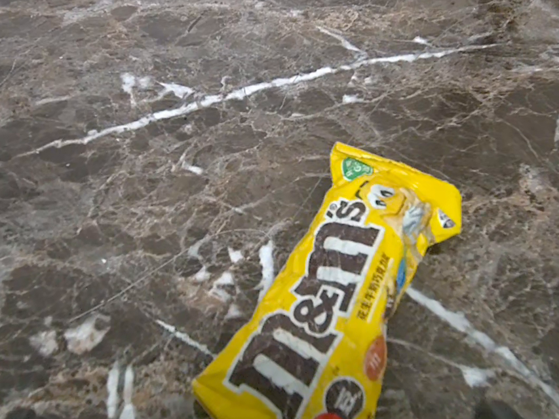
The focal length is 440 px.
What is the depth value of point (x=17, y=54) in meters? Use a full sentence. In this image, the depth of point (x=17, y=54) is roughly 0.250 m.
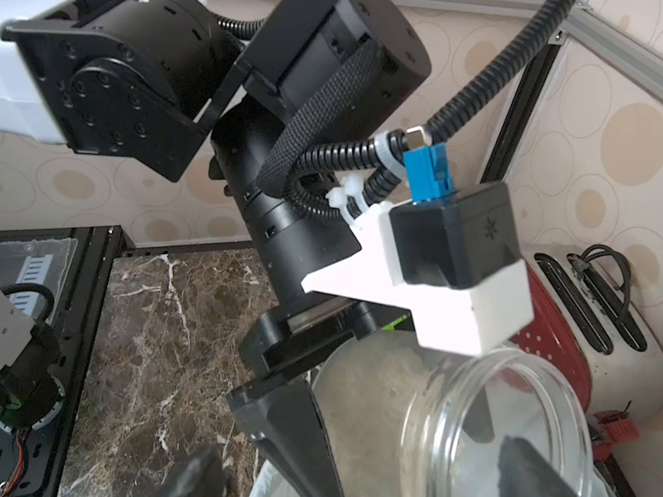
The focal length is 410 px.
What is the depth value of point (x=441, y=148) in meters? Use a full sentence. In this image, the depth of point (x=441, y=148) is roughly 0.130 m.
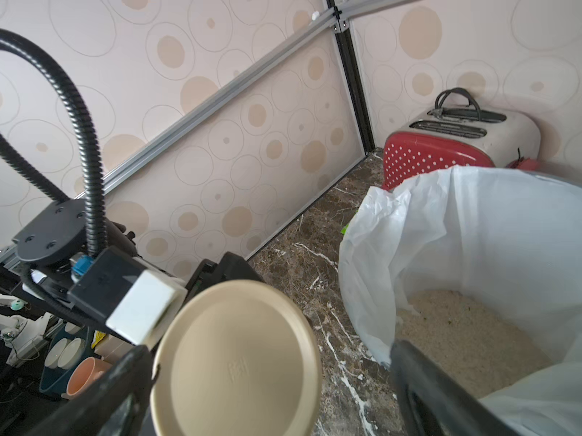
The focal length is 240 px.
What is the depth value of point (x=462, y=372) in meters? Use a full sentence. In this image, the depth of point (x=462, y=372) is roughly 0.401 m.
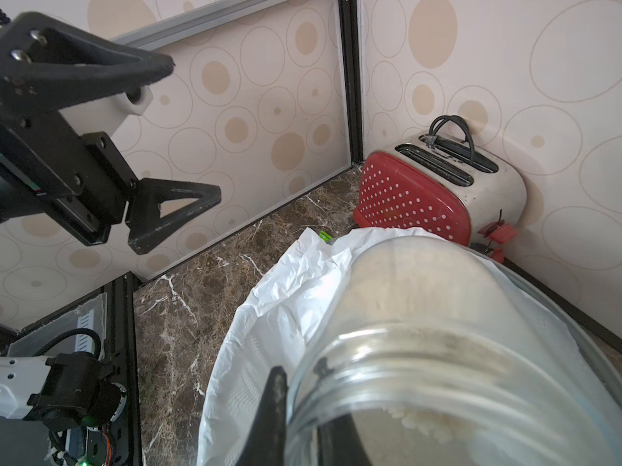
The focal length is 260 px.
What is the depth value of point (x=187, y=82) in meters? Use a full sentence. In this image, the depth of point (x=187, y=82) is roughly 0.521 m.
